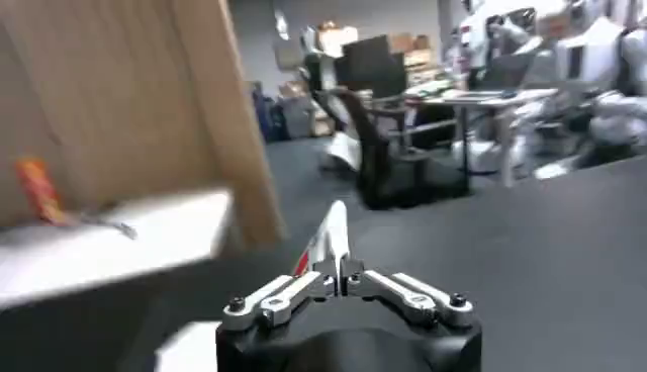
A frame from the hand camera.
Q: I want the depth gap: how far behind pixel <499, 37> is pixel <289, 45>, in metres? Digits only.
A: 3.88
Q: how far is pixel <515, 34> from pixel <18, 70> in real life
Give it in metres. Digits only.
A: 3.09
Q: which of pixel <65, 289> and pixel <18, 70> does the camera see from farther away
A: pixel <18, 70>
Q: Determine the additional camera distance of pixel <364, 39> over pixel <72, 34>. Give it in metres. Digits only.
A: 1.15
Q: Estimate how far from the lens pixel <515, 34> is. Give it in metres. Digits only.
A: 2.64
